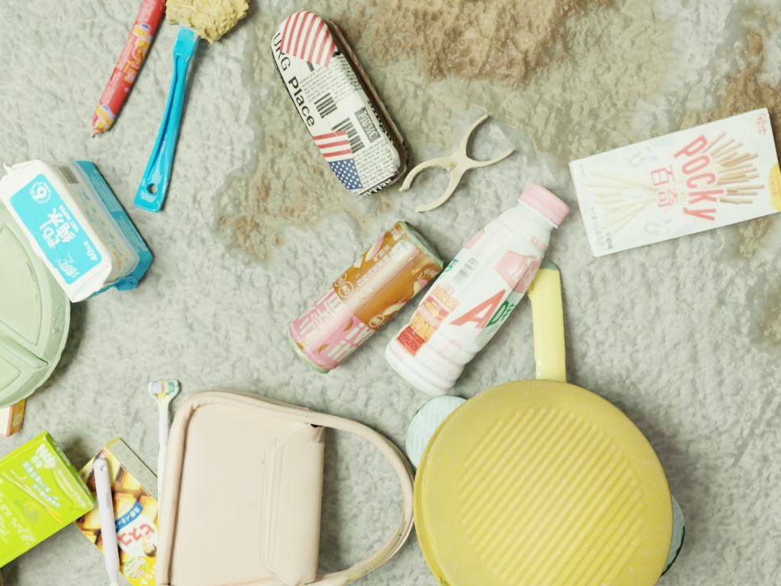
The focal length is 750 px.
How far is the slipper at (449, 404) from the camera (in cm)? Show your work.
Opposite edges: (410, 420), (684, 539)
Physical size across the line of sight ~ 26.2 cm
Apparent size = sqrt((684 - 410)**2 + (539 - 420)**2) = 299 px
Distance = focal length * physical size / apparent size = 750 * 26.2 / 299 = 65.7 cm
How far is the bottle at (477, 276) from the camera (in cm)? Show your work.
Opposite edges: (554, 194), (407, 382)
Physical size across the line of sight ~ 20.5 cm
Apparent size = sqrt((554 - 407)**2 + (382 - 194)**2) = 239 px
Distance = focal length * physical size / apparent size = 750 * 20.5 / 239 = 64.3 cm
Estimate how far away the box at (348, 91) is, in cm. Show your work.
Opposite edges: (288, 17), (387, 186)
Physical size across the line of sight ~ 16.6 cm
Apparent size = sqrt((387 - 288)**2 + (186 - 17)**2) = 196 px
Distance = focal length * physical size / apparent size = 750 * 16.6 / 196 = 63.5 cm
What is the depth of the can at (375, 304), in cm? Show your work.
Opposite edges: (303, 360), (427, 240)
Physical size across the line of sight ~ 15.3 cm
Apparent size = sqrt((427 - 303)**2 + (360 - 240)**2) = 173 px
Distance = focal length * physical size / apparent size = 750 * 15.3 / 173 = 66.3 cm
